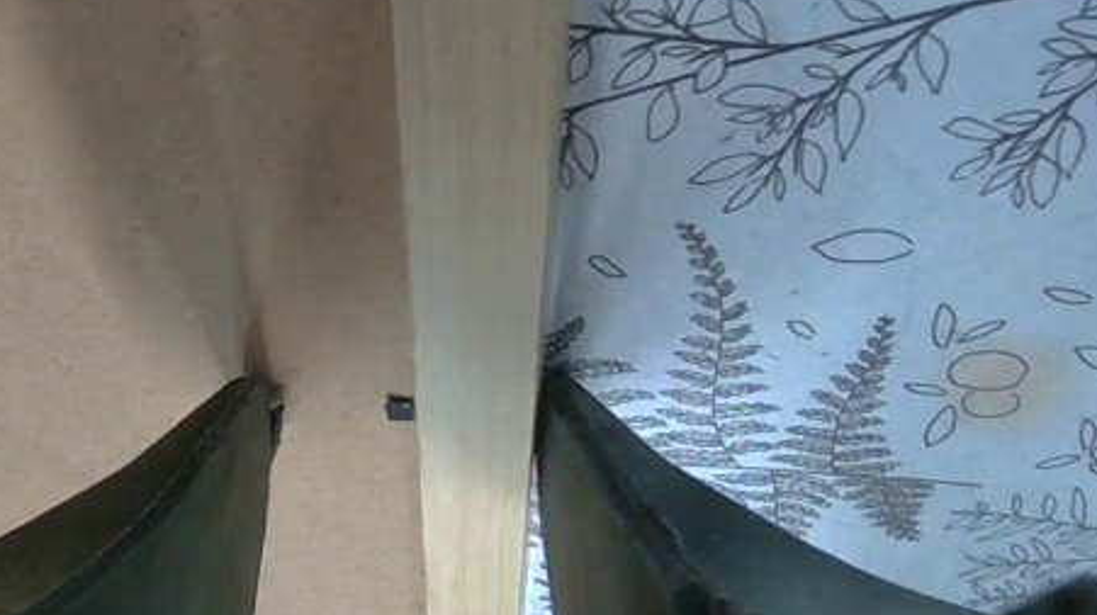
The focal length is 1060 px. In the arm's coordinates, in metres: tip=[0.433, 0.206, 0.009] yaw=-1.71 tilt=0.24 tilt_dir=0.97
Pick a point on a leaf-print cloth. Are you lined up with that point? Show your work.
Leaf-print cloth: at (991, 132)
Going straight down, the gripper lands at: (398, 396)
Error right in the image ≈ 0.061 m
Error up in the image ≈ 0.052 m
Image right, in the arm's axes = (cos(yaw), sin(yaw)) = (cos(-1.71), sin(-1.71)) = (-0.139, -0.990)
Image up, in the arm's axes = (-sin(yaw), cos(yaw)) = (0.990, -0.139)
Move = error right × image right + error up × image up = 0.061 × (-0.139, -0.990) + 0.052 × (0.990, -0.139) = (0.043, -0.068) m
Target = tip + move = (0.433, 0.206) + (0.043, -0.068) = (0.476, 0.138) m
Distance to move = √(0.043² + (-0.068)²) = 0.080 m
Lined up (within 0.02 m)? 0.080 ≥ 0.02, so no
